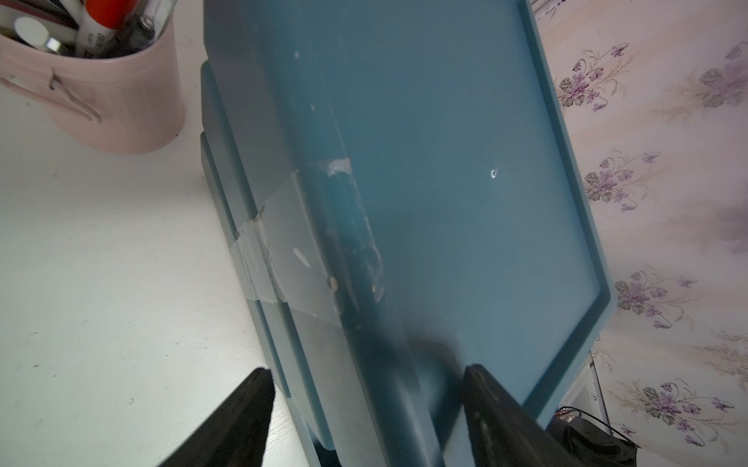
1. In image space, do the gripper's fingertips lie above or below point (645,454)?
above
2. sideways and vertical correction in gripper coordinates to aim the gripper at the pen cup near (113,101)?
16.1 cm left; 8.2 cm up
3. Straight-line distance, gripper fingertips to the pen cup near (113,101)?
21.6 cm
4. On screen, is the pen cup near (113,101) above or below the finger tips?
above
